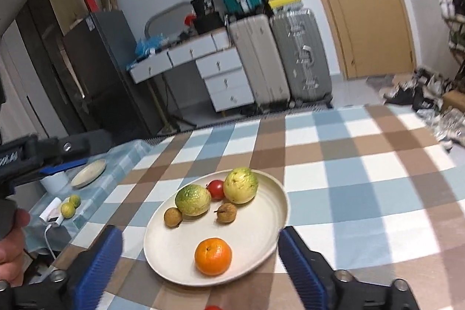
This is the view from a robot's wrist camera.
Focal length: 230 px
what is distance between the orange at pixel column 213, row 254 and the plate at pixel column 92, row 171
No need to be exact.
35 inches.
So which is further, the orange at pixel column 213, row 254 or the plate at pixel column 92, row 171?
The plate.
